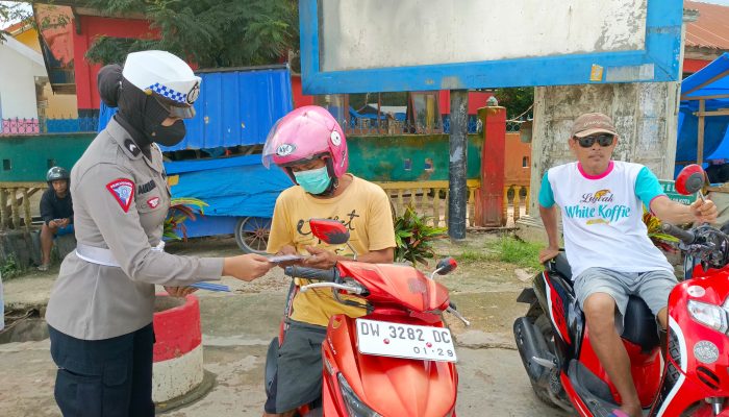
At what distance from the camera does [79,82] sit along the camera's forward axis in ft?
36.9

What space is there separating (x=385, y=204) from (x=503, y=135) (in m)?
6.65

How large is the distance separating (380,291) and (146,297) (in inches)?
38.6

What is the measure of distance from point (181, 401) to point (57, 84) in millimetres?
11697

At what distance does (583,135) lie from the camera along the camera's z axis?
3.01 metres

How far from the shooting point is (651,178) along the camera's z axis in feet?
9.75

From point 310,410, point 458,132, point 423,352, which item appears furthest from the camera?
point 458,132

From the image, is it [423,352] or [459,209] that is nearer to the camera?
[423,352]

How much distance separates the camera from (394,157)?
902 cm

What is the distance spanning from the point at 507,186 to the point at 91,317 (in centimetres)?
764

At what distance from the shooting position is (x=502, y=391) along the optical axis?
362 cm

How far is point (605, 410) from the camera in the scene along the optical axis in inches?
105

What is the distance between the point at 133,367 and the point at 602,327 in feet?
6.85

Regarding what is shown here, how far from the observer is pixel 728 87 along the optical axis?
28.4 ft

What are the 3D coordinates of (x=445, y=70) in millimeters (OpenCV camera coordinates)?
(980, -1676, 6922)

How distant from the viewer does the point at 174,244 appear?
7945 mm

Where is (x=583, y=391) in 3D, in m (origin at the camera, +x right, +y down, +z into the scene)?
(1.08, 0.90, 2.81)

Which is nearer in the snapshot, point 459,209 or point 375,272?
point 375,272

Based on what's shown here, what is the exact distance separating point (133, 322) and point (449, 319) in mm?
3134

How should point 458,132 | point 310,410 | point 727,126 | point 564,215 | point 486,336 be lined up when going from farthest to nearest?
point 727,126, point 458,132, point 486,336, point 564,215, point 310,410

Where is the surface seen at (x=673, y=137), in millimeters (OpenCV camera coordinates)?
(3526, -814, 6508)

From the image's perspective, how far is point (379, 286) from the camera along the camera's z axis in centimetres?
181

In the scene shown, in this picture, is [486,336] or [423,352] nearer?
[423,352]
